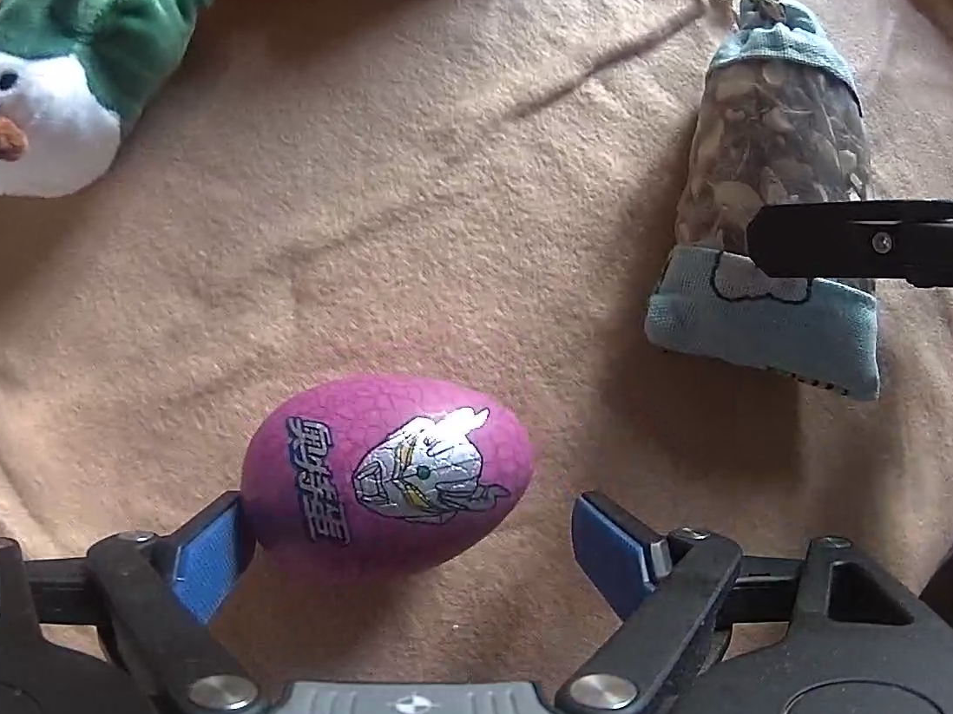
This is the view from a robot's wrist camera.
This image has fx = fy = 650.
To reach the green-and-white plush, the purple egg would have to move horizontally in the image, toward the left.
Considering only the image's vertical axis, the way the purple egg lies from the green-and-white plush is down.
